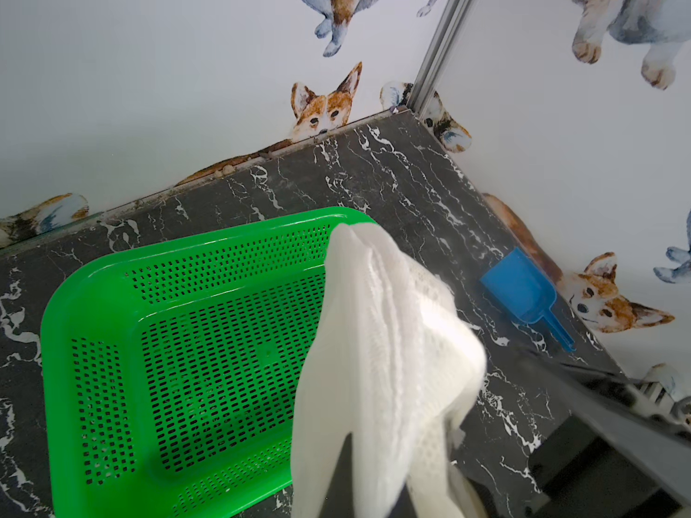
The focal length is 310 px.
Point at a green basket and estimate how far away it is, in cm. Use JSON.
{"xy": [179, 327], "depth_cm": 40.6}
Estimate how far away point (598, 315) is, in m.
0.64
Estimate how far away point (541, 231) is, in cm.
65.4
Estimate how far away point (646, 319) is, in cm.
57.0
